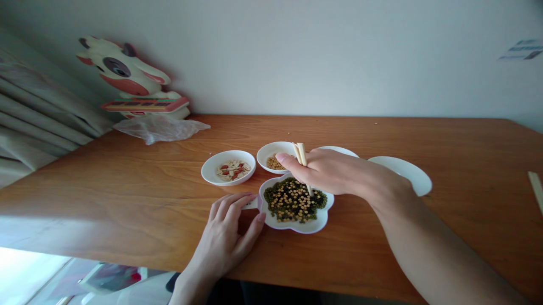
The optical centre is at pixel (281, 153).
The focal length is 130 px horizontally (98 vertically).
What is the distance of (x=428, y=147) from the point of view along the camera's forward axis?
0.378m

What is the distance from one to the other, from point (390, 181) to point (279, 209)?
0.677 feet

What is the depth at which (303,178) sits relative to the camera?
6.30 inches

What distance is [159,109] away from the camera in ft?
1.475

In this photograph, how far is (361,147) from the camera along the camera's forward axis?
400mm

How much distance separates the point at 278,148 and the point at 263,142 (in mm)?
120

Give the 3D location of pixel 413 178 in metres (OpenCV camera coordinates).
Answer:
(0.255, 0.064, 0.254)

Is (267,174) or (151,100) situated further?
(151,100)

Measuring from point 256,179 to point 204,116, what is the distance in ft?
1.552

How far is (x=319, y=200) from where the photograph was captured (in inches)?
10.68

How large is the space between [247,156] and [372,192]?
25.9cm

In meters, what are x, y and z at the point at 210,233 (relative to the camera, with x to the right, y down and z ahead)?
(-0.108, 0.162, 0.199)

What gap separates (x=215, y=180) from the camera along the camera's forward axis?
0.305m

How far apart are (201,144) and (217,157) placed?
167 mm

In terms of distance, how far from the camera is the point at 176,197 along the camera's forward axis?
0.989 ft

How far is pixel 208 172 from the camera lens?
0.300 m

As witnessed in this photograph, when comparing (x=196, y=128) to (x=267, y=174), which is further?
(x=196, y=128)

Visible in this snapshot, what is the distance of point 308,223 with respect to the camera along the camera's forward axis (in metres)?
0.244

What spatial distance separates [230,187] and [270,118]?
0.389m

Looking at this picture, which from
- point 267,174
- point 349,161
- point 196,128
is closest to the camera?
point 349,161

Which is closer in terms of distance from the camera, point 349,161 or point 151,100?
point 349,161

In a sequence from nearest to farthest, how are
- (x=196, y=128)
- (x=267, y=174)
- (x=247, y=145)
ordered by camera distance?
1. (x=267, y=174)
2. (x=247, y=145)
3. (x=196, y=128)

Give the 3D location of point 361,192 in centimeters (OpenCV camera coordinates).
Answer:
(8.3, 5.4, 13.8)
